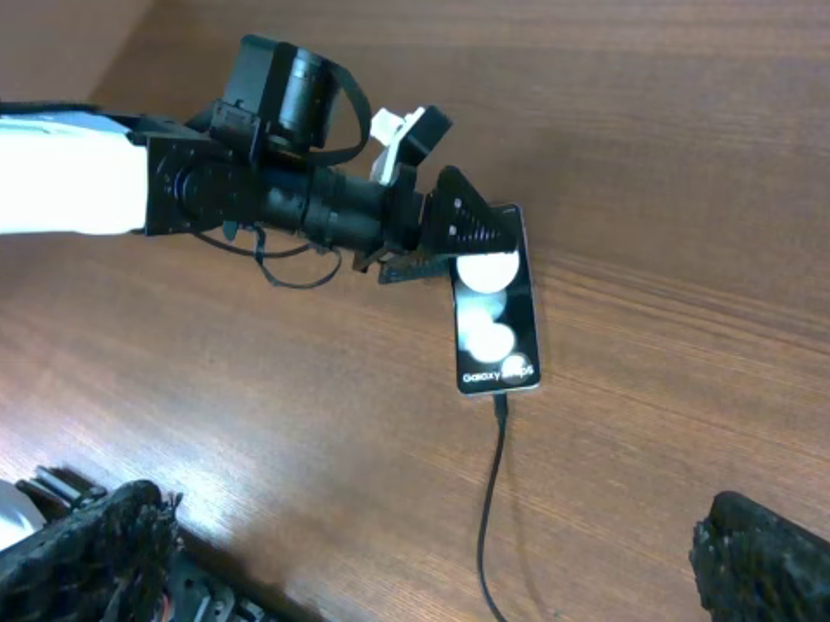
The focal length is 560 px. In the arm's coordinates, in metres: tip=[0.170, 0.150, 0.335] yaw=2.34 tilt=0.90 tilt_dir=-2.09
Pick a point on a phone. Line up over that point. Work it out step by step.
Phone: pixel (491, 279)
Going straight down, the gripper lands at: (604, 552)
Error right in the image ≈ -0.069 m
Error up in the image ≈ 0.216 m
Image right, in the arm's axes = (cos(yaw), sin(yaw)) = (cos(2.34), sin(2.34)) = (-0.696, 0.718)
Image up, in the arm's axes = (-sin(yaw), cos(yaw)) = (-0.718, -0.696)
Move = error right * image right + error up * image up = -0.069 * (-0.696, 0.718) + 0.216 * (-0.718, -0.696) = (-0.107, -0.200) m
Target = tip + move = (0.170, 0.150) + (-0.107, -0.200) = (0.063, -0.050) m
Length of the move = sqrt((-0.107)^2 + (-0.200)^2) = 0.227 m
Lined up already (within 0.02 m)? 0.227 >= 0.02, so no
